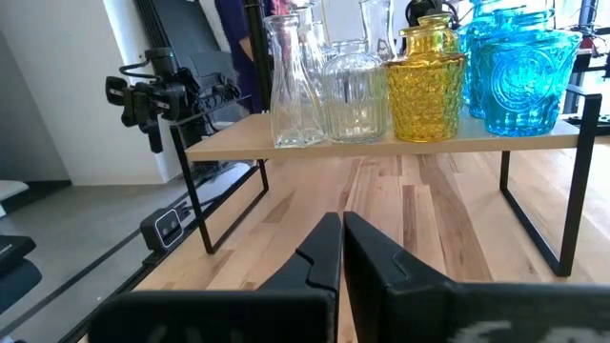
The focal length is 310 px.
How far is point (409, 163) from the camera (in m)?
0.602
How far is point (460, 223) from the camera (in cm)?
39.9
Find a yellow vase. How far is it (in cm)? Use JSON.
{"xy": [426, 74], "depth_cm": 26.5}
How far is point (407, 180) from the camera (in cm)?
53.4
